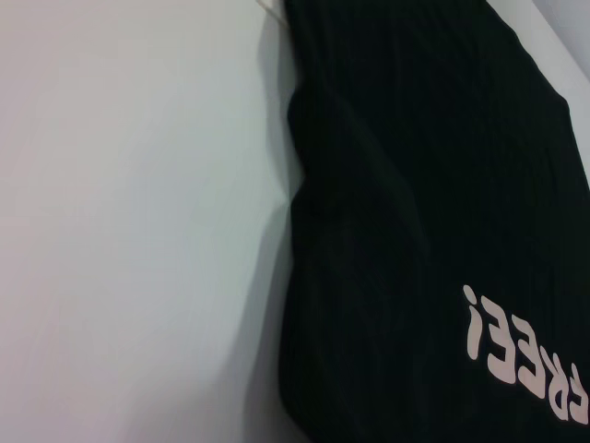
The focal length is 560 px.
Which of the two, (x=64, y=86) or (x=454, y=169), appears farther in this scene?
(x=454, y=169)

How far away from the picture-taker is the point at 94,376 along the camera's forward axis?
0.164 meters

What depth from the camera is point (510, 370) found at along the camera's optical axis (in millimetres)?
358

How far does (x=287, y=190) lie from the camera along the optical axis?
0.265 meters

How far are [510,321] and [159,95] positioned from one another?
0.283m

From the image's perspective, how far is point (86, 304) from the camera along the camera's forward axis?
0.171 m

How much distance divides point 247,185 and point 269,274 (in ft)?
0.134

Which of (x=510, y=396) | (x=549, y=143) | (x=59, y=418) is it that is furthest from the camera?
(x=549, y=143)

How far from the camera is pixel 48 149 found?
0.182m

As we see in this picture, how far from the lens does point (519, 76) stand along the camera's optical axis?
2.109 ft

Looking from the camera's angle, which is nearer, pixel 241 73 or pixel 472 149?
pixel 241 73

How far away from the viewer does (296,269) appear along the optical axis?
0.242 metres

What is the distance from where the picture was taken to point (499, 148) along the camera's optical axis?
19.84 inches

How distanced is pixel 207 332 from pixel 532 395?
261 millimetres

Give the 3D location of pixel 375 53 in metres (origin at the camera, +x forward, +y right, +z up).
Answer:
(0.382, 0.059, 0.116)

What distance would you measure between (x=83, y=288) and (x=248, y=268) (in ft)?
0.235

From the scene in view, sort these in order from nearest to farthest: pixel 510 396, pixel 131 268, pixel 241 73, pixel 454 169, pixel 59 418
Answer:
1. pixel 59 418
2. pixel 131 268
3. pixel 241 73
4. pixel 510 396
5. pixel 454 169

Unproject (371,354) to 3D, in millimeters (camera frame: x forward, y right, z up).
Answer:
(250, 37, -58)

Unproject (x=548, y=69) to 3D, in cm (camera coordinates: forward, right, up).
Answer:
(78.6, 35.9, 21.5)

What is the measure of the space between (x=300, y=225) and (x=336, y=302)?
39mm

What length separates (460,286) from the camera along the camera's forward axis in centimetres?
35.1

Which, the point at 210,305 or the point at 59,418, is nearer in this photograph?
the point at 59,418

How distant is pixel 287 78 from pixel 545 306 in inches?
11.26
